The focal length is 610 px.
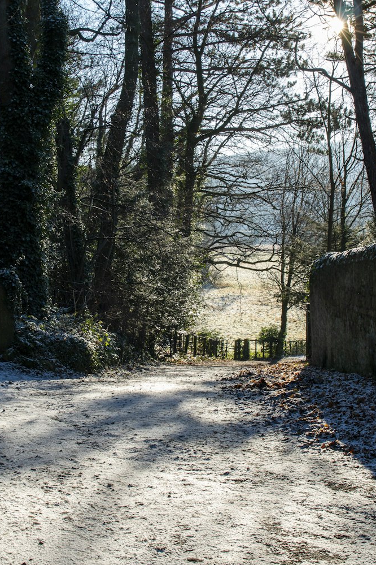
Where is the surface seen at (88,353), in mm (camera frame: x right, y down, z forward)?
(-1777, 1261, 10991)

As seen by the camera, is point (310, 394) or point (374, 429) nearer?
point (374, 429)

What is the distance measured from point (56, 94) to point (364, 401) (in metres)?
8.09

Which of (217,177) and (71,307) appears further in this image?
(217,177)

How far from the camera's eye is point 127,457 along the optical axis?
508 centimetres

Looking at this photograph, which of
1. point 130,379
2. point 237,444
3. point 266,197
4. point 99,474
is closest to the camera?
point 99,474

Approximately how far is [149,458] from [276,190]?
18333 millimetres

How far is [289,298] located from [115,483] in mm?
22621

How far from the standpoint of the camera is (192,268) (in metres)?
17.6

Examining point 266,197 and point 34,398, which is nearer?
point 34,398

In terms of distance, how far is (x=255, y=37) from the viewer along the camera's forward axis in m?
19.0

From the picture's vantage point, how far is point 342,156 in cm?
2386

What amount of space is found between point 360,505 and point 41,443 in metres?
2.75

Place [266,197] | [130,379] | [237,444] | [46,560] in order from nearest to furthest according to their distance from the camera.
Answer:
1. [46,560]
2. [237,444]
3. [130,379]
4. [266,197]

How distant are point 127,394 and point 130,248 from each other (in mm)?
7651

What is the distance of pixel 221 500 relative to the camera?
4107mm

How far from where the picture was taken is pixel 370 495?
4206 mm

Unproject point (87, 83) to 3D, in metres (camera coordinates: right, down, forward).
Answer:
(-2.75, -5.44, 16.49)

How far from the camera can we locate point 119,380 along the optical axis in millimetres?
10774

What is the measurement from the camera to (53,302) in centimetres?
1407

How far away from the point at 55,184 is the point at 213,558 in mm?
10485

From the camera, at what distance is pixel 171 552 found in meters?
3.31

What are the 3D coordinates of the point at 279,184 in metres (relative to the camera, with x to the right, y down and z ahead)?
(3.42, -3.65, 22.53)
